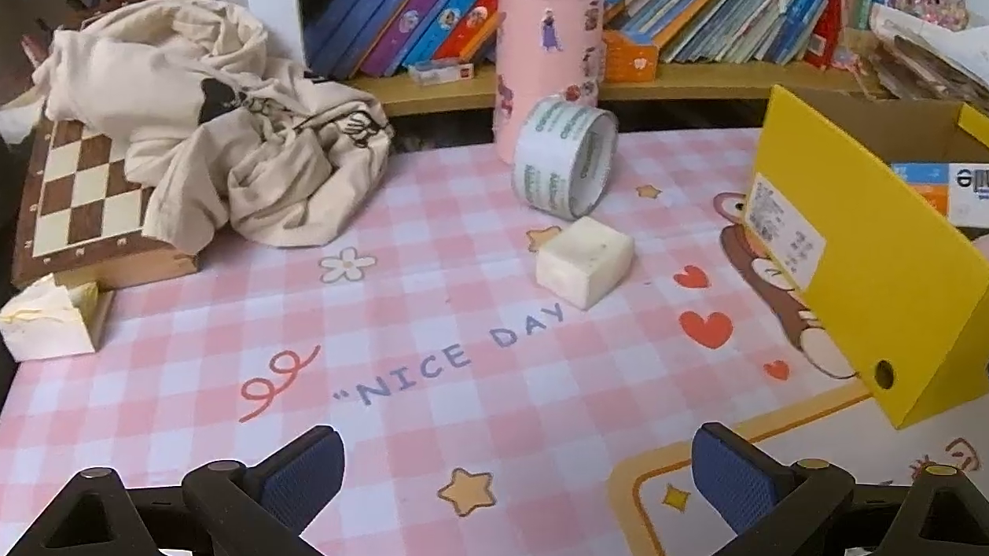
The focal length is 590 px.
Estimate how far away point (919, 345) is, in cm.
26.3
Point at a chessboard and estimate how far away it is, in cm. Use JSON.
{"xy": [86, 204], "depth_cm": 33.0}
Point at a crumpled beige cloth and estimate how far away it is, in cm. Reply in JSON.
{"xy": [244, 141], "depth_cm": 36.9}
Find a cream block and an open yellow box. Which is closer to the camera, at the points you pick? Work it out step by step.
Cream block: at (586, 263), depth ≈ 34.7 cm
Open yellow box: at (904, 298), depth ≈ 27.3 cm
Compare the depths: 27.3 < 34.7
Answer: open yellow box
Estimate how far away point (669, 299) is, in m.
0.368
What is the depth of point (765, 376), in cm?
31.7
